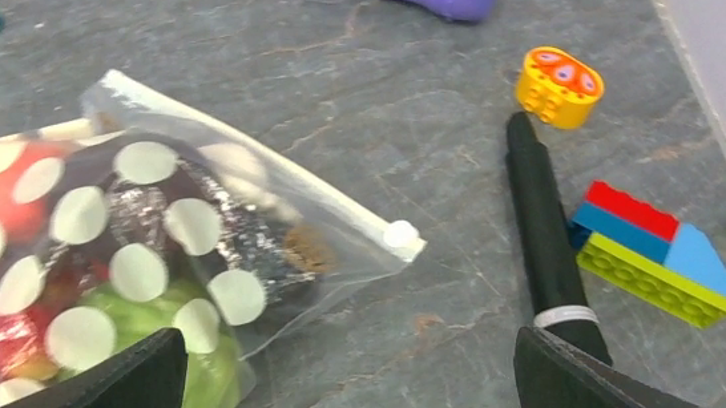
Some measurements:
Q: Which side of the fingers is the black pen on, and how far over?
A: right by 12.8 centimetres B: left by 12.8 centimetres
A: A
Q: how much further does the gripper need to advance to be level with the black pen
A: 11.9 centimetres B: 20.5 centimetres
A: A
